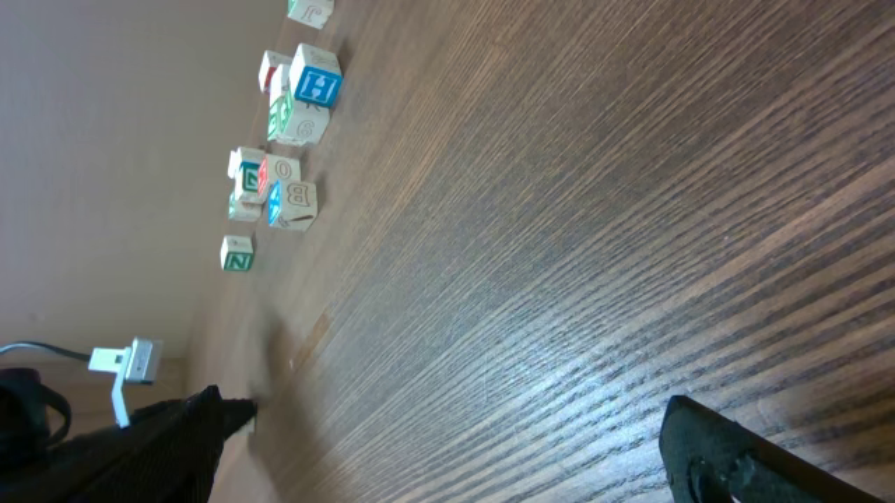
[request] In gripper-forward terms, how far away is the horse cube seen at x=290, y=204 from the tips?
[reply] Approximately 25.7cm
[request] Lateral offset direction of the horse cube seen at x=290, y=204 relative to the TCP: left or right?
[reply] Left
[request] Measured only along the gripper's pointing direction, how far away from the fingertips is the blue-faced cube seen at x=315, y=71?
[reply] Approximately 28.3cm
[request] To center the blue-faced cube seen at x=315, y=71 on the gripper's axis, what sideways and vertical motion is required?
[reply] Left 9.6cm / up 5.3cm
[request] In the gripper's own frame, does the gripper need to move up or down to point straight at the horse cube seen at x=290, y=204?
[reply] Down
